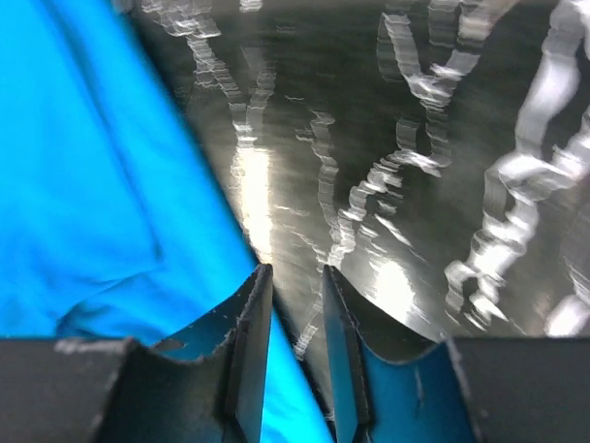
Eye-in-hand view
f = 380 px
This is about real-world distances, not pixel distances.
| range point (329, 241) to point (176, 312) | 9.9 cm |
| point-to-point distance point (428, 47)–point (527, 153) | 6.2 cm |
| point (89, 187) distance from lens | 20.7 cm |
| farthest of point (176, 312) and point (527, 153) | point (176, 312) |
| point (512, 23) distance from lens | 14.5 cm |
| dist point (89, 187) to point (512, 23) | 21.5 cm |
| point (363, 178) camera range | 18.1 cm |
| point (428, 47) depth | 15.6 cm |
